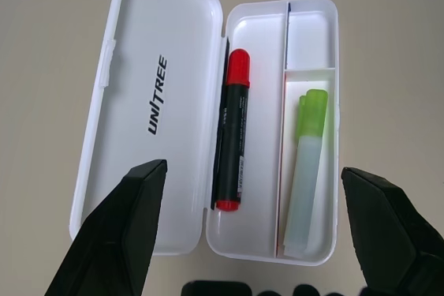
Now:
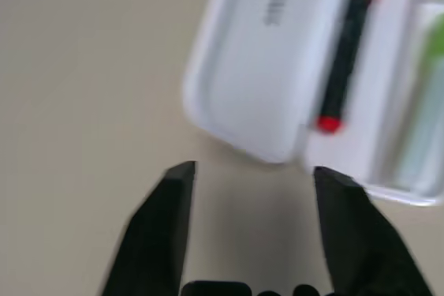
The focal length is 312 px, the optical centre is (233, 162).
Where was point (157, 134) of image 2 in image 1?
hidden
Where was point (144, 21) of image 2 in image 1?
[53, 122]
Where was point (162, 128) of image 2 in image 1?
hidden
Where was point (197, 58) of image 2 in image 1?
[78, 196]
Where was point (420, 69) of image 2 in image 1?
[295, 142]
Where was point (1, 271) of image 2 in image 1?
out of view
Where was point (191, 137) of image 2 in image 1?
hidden
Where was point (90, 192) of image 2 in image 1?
out of view
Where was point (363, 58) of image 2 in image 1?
[248, 137]
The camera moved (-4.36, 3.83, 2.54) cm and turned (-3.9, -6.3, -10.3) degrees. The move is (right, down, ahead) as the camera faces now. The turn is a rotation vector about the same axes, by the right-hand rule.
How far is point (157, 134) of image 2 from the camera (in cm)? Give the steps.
Match in image 1: hidden, so can't triangulate
Estimated depth ≈ 23.3 cm
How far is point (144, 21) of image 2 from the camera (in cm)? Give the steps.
Match in image 1: (53, 122)
Lens distortion: small
Without the rotation = (53, 122) rotated by (3.9, 6.3, 10.3) degrees = (105, 76)
Disparity in y = 76 - 21 = 55 px
Pixels from centre = 76 - 162 = -86 px
Depth = (focal length · move down - pixels from centre · move ahead) / disparity = (312 · 3.83 - (-86) · 2.54) / 55 = (1194.96 - (-218.44)) / 55 = 1413.4 / 55 = 25.7 cm
